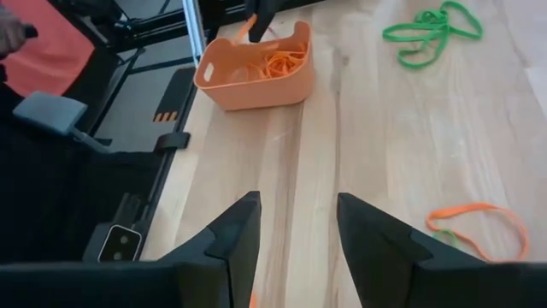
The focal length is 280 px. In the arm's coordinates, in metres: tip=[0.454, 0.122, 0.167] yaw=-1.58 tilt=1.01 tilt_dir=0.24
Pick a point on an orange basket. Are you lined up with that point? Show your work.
Orange basket: at (257, 92)
Going straight down, the gripper lands at: (357, 281)
Error right in the picture: about -0.079 m
Error up in the picture: about 0.211 m
Picture right, in the arm's axes = (cos(yaw), sin(yaw)) = (cos(-1.58), sin(-1.58)) = (-0.009, -1.000)
Picture up, in the arm's axes = (-sin(yaw), cos(yaw)) = (1.000, -0.009)
Move = error right * picture right + error up * picture up = -0.079 * (-0.009, -1.000) + 0.211 * (1.000, -0.009) = (0.212, 0.077) m
Target = tip + move = (0.454, 0.122) + (0.212, 0.077) = (0.666, 0.199) m
Distance to move = sqrt(0.212^2 + 0.077^2) = 0.226 m
Lined up (within 0.02 m)? 0.226 >= 0.02, so no
